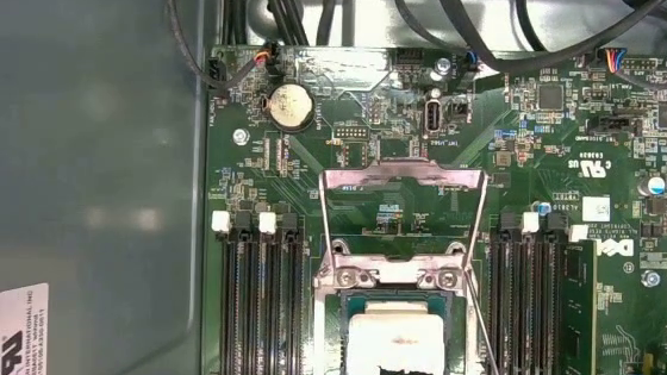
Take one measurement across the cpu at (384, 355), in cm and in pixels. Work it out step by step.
Actual span: about 4.5 cm
Edges: (346, 355), (444, 355)
Apparent span = 444 - 346 = 98 px
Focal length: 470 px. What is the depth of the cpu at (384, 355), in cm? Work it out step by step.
Depth = focal length * actual span / apparent span = 470 * 4.5 / 98 = 21.6 cm
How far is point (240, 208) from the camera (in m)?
0.22
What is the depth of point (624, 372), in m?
0.22
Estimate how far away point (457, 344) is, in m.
0.22
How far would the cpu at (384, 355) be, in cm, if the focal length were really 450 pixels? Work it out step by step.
Depth = focal length * actual span / apparent span = 450 * 4.5 / 98 = 20.7 cm
